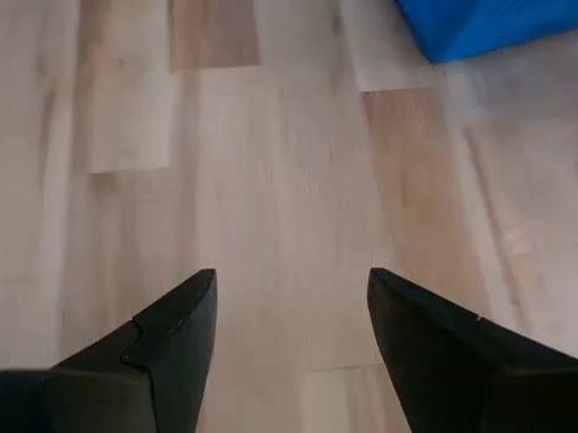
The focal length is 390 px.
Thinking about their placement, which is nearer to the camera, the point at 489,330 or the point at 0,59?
the point at 489,330

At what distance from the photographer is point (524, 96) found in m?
0.19

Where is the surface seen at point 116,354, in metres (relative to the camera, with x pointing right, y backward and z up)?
(-0.028, -0.060, -0.022)

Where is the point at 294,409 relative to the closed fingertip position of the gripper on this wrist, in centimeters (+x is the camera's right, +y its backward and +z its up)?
(-0.1, -3.1, -5.1)

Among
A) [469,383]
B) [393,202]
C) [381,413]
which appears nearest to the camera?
[469,383]

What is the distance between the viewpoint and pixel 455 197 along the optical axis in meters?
0.17

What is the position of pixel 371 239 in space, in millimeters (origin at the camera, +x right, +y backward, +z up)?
(34, -163, -10)

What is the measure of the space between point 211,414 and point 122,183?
0.10 m

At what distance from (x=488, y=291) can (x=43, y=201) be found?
0.19 m

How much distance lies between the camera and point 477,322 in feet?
0.25

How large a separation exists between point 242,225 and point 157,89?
0.255 ft

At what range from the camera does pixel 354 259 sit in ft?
0.53

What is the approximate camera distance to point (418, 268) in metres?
0.16

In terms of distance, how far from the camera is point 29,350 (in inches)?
5.44

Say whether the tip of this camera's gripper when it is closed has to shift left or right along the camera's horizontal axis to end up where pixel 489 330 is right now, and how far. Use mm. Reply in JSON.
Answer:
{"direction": "right", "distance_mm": 33}

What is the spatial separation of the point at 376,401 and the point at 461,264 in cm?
6.4

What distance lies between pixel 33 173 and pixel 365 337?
0.15 m

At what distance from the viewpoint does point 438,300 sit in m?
0.09

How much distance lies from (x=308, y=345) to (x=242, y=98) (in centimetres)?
11.2

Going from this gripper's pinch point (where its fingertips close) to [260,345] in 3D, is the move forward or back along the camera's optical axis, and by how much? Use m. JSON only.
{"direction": "forward", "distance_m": 0.037}

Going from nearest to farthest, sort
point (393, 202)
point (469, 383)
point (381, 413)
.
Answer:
point (469, 383)
point (381, 413)
point (393, 202)

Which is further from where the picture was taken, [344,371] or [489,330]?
[344,371]

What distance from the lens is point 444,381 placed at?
72 millimetres

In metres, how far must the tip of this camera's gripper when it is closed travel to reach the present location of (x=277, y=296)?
0.05

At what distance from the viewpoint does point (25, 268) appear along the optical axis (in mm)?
147

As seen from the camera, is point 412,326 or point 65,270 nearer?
point 412,326

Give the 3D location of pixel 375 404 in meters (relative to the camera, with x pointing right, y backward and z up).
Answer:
(0.031, -0.144, -0.069)
